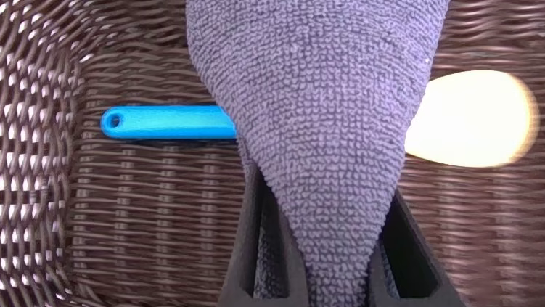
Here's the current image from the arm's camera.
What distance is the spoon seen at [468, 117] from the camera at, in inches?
It's 8.3 inches away.

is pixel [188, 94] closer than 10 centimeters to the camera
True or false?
false

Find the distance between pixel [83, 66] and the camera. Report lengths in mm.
Looks like 231 millimeters.

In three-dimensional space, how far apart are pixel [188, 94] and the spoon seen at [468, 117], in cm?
They're about 13.2 centimeters apart.

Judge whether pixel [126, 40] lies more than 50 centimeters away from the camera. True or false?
false

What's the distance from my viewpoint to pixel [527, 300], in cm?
Roughly 19.7 centimeters from the viewpoint.

